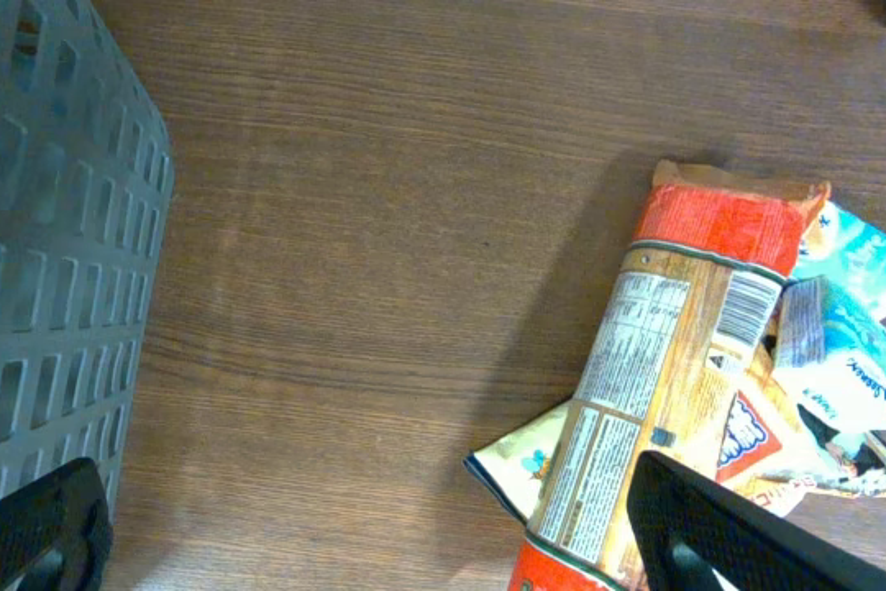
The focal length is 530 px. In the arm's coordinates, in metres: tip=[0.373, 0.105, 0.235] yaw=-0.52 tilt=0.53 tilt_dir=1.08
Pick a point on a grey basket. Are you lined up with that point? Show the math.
Grey basket: at (10, 169)
Going straight down, the gripper lands at: (374, 377)
Error right in the picture ~ -0.115 m
Error up in the picture ~ 0.077 m
Picture right, in the arm's axes = (cos(yaw), sin(yaw)) = (cos(-0.52), sin(-0.52)) = (0.868, -0.497)
Picture up, in the arm's axes = (-sin(yaw), cos(yaw)) = (0.497, 0.868)
Move = error right * picture right + error up * picture up = -0.115 * (0.868, -0.497) + 0.077 * (0.497, 0.868) = (-0.062, 0.124) m
New position = tip + move = (0.373, 0.105) + (-0.062, 0.124) = (0.311, 0.229) m
Distance to move = sqrt((-0.062)**2 + 0.124**2) = 0.139 m
Lined up (within 0.02 m)? 0.139 >= 0.02, so no
